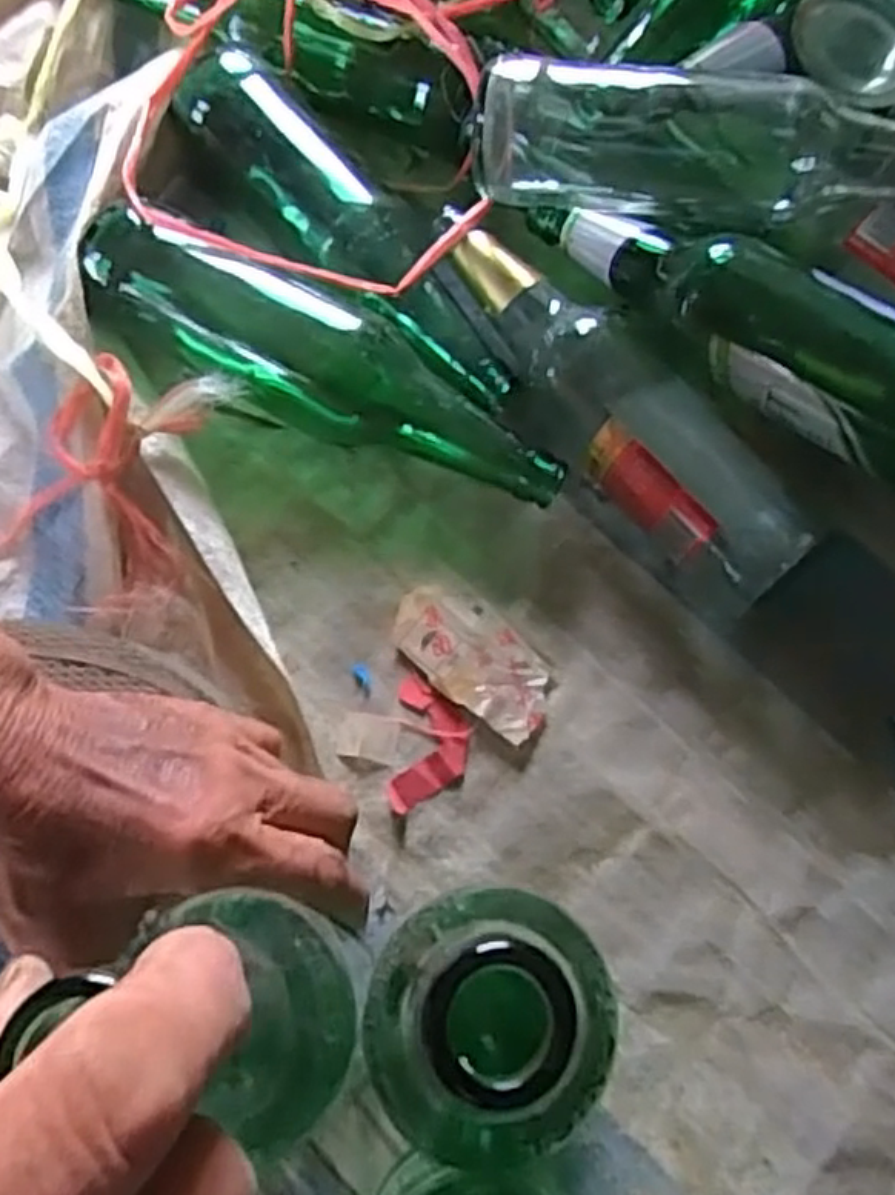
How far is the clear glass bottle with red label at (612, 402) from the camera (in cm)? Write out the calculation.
Opposite edges: (452, 250), (781, 580)
True size ≈ 23.0 cm
Size in pixels = √((781 − 452)² + (580 − 250)²) = 466 px
Focal length ≈ 980 px
Distance from the camera = focal length × true size / size in pixels = 980 × 23.0 / 466 = 48.4 cm
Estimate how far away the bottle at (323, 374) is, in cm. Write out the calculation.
Opposite edges: (81, 274), (565, 468)
True size ≈ 26.0 cm
Size in pixels = √((565 − 81)² + (468 − 274)²) = 521 px
Distance from the camera = focal length × true size / size in pixels = 980 × 26.0 / 521 = 48.9 cm
